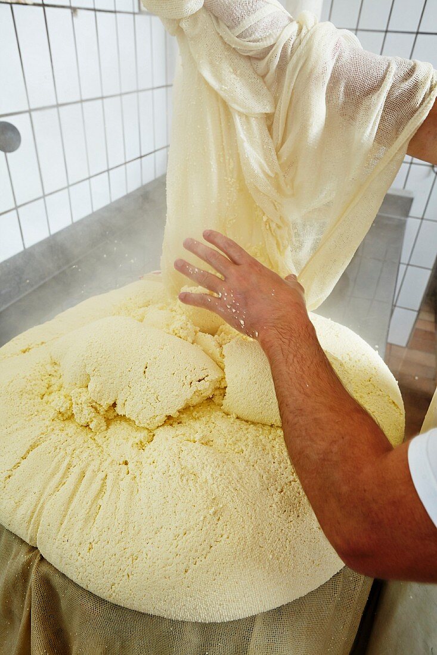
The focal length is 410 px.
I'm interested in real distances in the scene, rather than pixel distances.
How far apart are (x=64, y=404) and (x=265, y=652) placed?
491mm

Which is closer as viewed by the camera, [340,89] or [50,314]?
[340,89]

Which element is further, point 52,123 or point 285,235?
point 52,123

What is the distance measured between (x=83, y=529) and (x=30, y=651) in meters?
0.27

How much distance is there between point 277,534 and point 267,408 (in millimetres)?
195

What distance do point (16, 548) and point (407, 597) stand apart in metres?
0.67

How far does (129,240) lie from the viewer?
1.50 metres

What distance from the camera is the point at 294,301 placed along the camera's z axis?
0.70 metres

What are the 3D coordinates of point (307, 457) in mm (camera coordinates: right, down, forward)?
(115, 168, 534)

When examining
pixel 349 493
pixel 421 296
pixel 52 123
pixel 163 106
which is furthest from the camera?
pixel 421 296

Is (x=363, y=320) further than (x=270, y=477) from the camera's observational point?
Yes

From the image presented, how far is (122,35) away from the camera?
54.4 inches

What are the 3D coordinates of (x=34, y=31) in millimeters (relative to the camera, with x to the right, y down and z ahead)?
(-454, -733, 1024)

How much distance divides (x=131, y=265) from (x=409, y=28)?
1488 mm

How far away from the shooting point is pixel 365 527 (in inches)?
18.2

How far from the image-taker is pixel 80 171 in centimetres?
131

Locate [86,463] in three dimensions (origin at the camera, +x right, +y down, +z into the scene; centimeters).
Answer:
(-21, 22, 67)

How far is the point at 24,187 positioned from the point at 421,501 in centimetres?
114

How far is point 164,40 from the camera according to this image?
1666 millimetres

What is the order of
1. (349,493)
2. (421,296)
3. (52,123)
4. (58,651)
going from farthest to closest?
1. (421,296)
2. (52,123)
3. (58,651)
4. (349,493)

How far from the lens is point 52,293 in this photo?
4.01 ft

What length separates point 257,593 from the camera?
0.58m

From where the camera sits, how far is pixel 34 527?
64 centimetres
